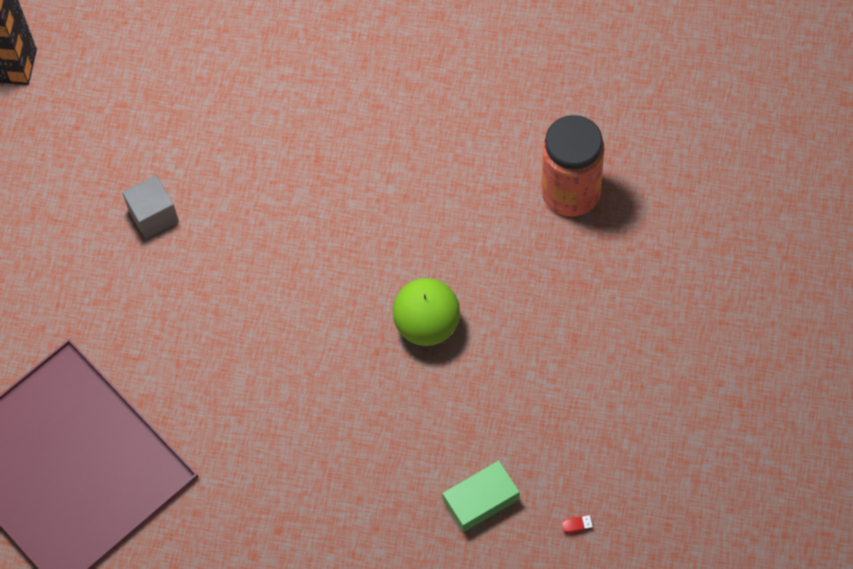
The surface at <575, 167> is at a depth of 2.5 m.
The image puts the jar near <572, 165> at a depth of 2.5 m.
The distance from the camera to the cube near <150, 206> is 2.6 m.
Seen from the camera, the block near <481, 496> lies at a depth of 2.4 m.
The distance from the surface at <830, 553> to the jar near <572, 165> is 0.5 m.
The distance from the camera to the surface at <507, 326> is 2.5 m.
The image puts the surface at <797, 75> at a depth of 2.7 m.
The plug near <576, 524> is at a depth of 2.4 m.
